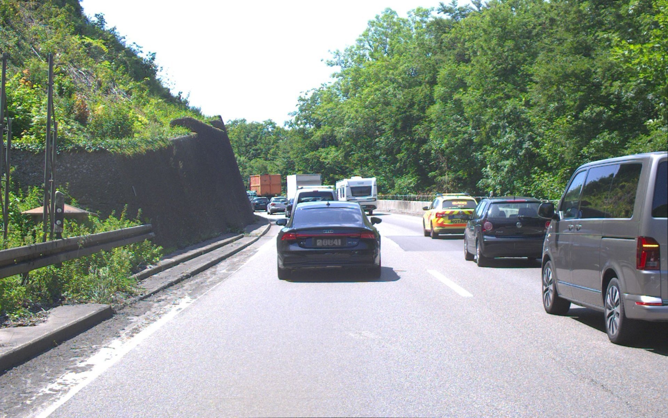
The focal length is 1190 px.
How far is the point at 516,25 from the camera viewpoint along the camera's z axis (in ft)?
234

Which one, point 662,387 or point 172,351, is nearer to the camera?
point 662,387

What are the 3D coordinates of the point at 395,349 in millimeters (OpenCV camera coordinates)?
(633, 1440, 11944)

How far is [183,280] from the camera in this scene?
2108 cm

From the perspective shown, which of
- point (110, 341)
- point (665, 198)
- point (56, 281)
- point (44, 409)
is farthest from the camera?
point (56, 281)

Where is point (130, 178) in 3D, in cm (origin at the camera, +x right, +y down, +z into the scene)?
(-424, -54, 2505)

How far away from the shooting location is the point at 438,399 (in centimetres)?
904

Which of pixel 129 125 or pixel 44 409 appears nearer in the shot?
pixel 44 409

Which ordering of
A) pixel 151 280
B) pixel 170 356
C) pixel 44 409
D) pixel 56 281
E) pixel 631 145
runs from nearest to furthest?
pixel 44 409 < pixel 170 356 < pixel 56 281 < pixel 151 280 < pixel 631 145

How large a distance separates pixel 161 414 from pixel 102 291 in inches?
298

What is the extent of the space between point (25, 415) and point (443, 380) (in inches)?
137

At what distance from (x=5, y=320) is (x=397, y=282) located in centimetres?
978

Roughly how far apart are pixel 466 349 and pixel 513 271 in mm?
12221

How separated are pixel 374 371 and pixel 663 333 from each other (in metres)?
2.67

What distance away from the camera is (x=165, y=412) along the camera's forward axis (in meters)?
8.66

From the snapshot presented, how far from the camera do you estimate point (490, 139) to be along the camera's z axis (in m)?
72.5

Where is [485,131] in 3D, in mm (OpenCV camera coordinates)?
(9250, -4346, 71638)

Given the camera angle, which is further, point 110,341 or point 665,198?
point 110,341

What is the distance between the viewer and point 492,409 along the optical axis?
8.74 m

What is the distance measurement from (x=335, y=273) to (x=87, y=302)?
20.7ft

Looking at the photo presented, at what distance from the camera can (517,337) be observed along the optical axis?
13.0m

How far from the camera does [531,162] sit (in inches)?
3007

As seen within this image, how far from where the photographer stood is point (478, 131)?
72.0m
